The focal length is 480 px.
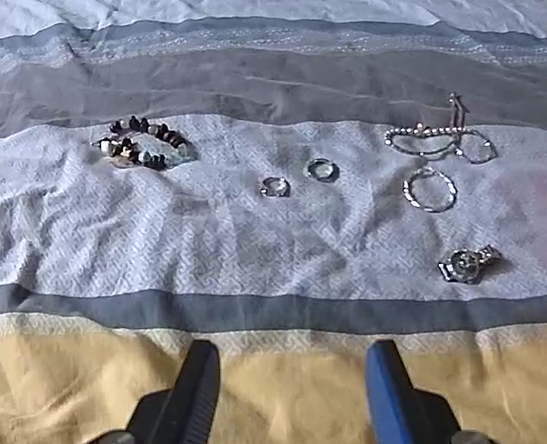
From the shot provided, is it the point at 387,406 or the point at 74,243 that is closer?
the point at 387,406

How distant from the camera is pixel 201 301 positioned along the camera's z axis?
10.86 inches

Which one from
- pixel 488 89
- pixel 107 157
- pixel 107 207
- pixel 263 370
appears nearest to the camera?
pixel 263 370

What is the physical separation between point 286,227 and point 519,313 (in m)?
0.164

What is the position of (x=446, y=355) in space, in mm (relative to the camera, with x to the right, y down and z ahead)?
(98, 76, 255)

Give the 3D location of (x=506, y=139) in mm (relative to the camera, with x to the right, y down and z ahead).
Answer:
(208, -74, 391)

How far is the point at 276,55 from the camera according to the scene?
1.634ft

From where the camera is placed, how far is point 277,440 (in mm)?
219

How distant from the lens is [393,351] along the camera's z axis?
0.362 feet

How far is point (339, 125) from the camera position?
0.402 m

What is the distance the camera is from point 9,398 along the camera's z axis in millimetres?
229

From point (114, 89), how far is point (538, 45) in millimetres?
546

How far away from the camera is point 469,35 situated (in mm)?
560

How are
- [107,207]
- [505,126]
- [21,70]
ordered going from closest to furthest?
[107,207], [505,126], [21,70]

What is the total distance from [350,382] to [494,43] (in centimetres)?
50.4

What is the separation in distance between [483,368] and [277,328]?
120 millimetres

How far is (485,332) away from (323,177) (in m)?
0.164

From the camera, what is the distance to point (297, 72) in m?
0.468

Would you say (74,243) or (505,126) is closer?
(74,243)

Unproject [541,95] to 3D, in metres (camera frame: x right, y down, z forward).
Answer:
(0.286, -0.138, 0.448)

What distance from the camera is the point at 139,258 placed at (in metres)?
0.296

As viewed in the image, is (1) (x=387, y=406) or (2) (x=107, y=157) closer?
(1) (x=387, y=406)

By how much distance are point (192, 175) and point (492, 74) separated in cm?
35.0
